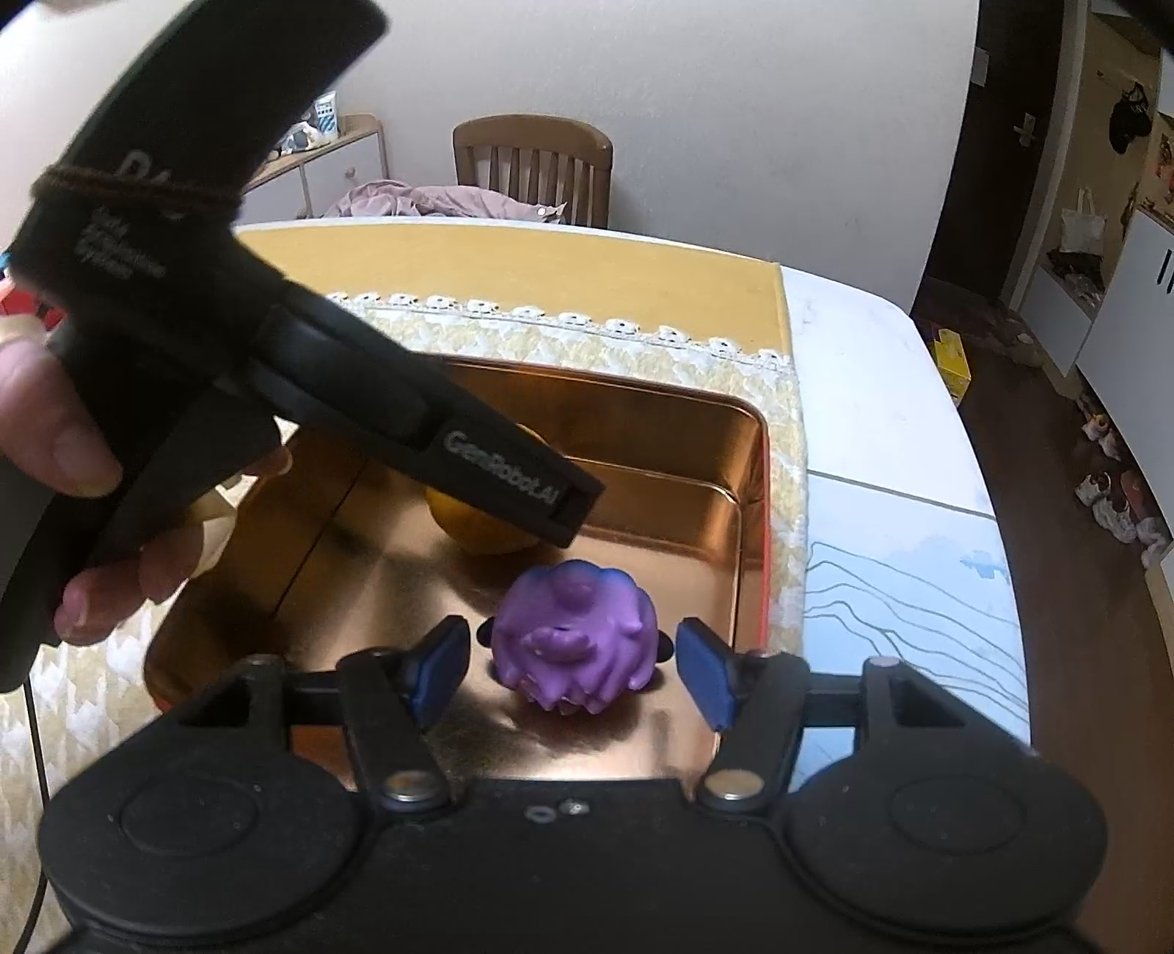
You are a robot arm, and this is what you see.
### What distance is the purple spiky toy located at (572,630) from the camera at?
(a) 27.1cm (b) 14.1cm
(b) 14.1cm

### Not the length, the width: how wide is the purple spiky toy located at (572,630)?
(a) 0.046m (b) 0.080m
(a) 0.046m

